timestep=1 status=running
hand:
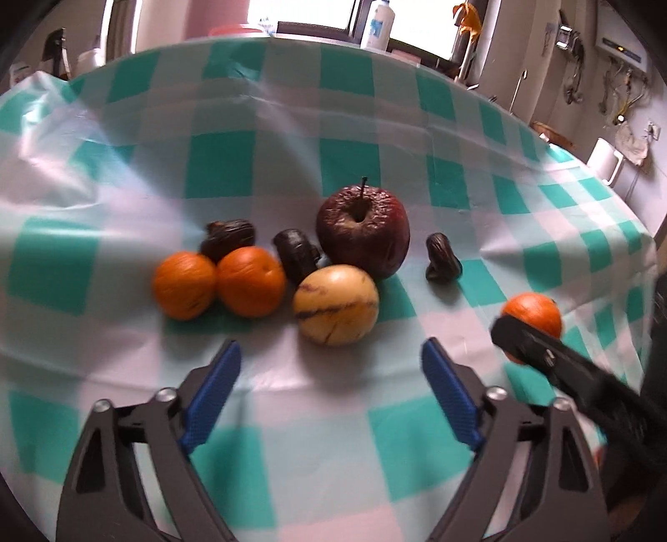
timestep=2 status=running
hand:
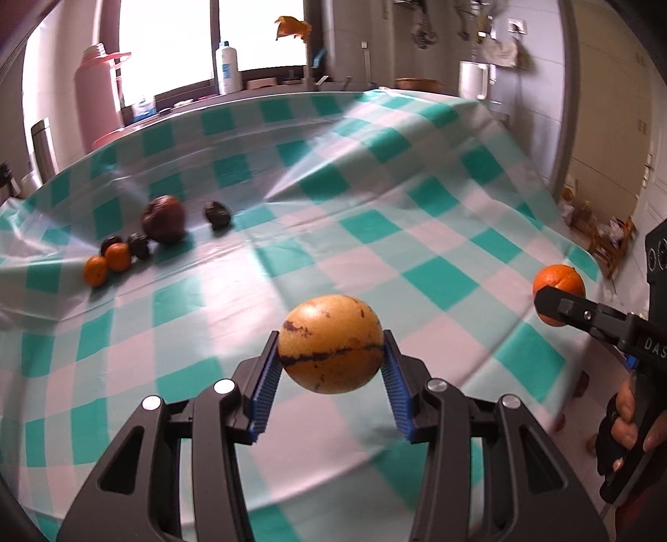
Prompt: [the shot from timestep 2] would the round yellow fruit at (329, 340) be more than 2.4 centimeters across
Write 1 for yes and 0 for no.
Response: 1

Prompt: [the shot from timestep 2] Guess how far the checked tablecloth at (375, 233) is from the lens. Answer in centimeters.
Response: Roughly 28.4 centimeters.

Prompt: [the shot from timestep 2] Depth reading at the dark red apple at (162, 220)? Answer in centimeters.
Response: Close to 26.3 centimeters.

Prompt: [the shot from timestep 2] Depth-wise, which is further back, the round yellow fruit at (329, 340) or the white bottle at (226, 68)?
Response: The white bottle, I'd say.

